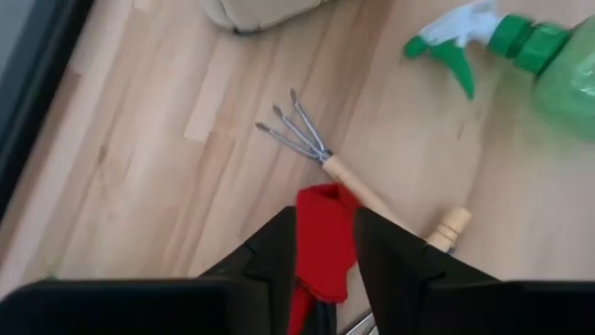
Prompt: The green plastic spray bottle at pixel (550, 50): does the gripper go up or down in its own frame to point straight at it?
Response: Up.

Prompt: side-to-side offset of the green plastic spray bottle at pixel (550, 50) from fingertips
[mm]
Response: Right 172 mm.

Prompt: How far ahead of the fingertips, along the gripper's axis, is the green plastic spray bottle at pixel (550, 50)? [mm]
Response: 137 mm.

